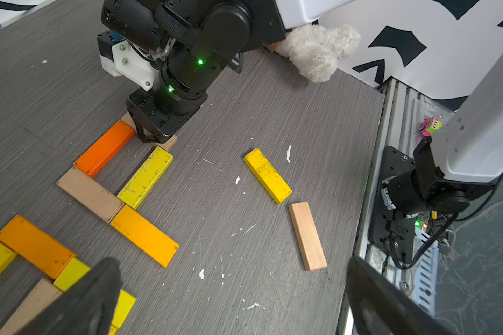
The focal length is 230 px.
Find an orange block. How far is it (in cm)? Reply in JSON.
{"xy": [21, 235], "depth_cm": 28.0}
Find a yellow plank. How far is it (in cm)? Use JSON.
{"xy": [271, 180], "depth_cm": 38.4}
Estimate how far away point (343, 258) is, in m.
0.363
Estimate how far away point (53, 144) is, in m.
0.352
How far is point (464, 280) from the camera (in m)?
0.384
